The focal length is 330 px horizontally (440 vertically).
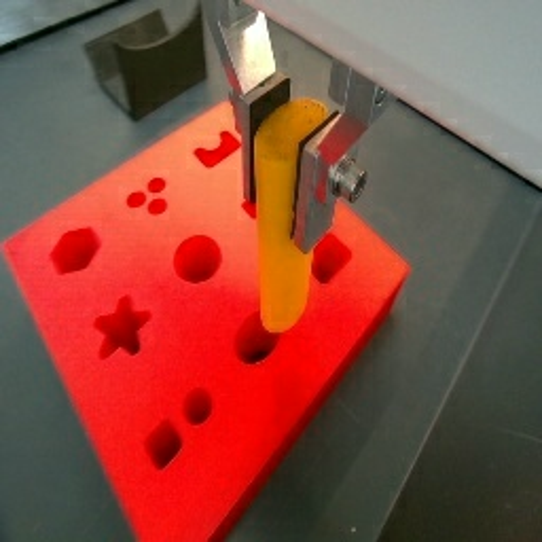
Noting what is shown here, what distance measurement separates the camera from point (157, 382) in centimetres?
21.1

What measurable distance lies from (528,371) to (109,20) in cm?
65.4

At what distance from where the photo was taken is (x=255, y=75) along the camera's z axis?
0.126 m

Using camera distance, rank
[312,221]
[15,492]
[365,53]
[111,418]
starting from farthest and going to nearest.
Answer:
1. [15,492]
2. [111,418]
3. [312,221]
4. [365,53]

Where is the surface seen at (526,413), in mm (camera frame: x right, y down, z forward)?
(208, 84, 262)

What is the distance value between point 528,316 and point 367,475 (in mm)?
199

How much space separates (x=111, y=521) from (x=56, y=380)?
0.097 m

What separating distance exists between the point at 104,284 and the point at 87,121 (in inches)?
9.69

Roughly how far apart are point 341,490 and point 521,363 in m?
0.183

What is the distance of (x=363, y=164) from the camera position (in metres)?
0.393

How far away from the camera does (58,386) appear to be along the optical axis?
25.8 cm

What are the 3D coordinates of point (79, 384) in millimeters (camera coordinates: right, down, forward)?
(-117, 53, 208)

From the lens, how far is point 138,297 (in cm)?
23.9

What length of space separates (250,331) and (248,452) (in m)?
0.069

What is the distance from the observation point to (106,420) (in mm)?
199

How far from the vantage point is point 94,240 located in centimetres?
27.1

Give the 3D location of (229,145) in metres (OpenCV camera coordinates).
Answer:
(-0.034, -0.095, 0.325)

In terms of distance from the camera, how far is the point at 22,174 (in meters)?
0.363

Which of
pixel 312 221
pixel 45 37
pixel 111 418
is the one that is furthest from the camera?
pixel 45 37

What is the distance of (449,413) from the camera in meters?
0.259

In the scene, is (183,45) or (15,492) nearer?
(15,492)

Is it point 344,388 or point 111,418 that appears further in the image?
point 344,388

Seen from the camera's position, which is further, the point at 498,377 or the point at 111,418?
the point at 498,377
